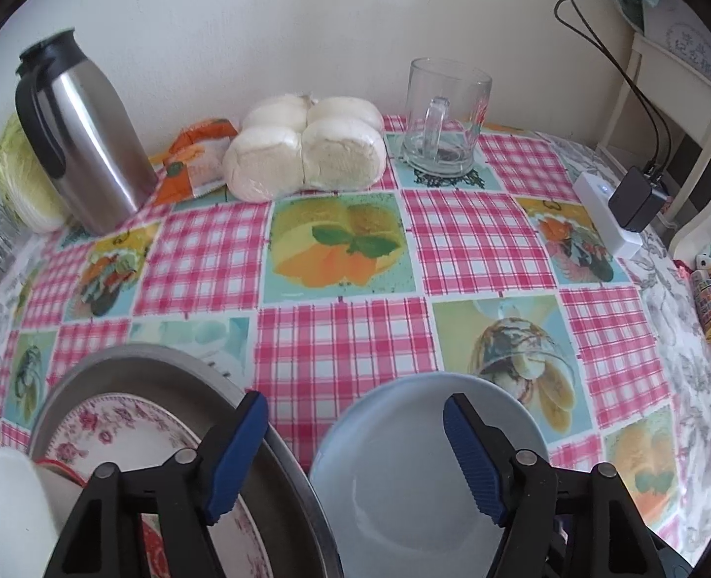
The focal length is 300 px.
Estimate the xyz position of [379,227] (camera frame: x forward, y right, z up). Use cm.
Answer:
(25.2, 2.0, 5.2)

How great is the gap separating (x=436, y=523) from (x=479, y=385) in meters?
0.08

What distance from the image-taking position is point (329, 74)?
0.35m

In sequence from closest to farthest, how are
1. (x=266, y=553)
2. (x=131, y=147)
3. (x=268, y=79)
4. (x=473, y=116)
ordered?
(x=266, y=553) → (x=473, y=116) → (x=131, y=147) → (x=268, y=79)

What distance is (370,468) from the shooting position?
0.13m

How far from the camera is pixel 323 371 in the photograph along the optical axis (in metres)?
0.19

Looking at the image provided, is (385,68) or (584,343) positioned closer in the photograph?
(584,343)

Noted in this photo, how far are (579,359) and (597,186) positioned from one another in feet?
0.77

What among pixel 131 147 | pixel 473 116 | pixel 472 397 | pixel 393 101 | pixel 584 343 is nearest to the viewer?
pixel 472 397

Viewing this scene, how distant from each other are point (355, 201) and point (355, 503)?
0.24 m

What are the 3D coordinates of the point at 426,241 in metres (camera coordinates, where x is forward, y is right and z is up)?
(0.243, 0.058, 0.039)

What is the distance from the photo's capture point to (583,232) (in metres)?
0.26

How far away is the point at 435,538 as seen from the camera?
11.5 centimetres

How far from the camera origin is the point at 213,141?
11.68 inches

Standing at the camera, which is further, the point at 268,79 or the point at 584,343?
the point at 268,79

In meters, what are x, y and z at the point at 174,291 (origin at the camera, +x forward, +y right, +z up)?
(0.224, -0.153, 0.000)

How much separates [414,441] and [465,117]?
0.880 feet

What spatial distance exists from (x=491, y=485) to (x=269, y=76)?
482mm

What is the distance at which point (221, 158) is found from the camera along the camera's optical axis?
0.927 feet

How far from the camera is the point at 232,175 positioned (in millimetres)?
242

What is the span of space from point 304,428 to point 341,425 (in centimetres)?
6.0

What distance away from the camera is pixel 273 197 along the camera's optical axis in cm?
27.1

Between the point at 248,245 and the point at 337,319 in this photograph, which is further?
the point at 248,245
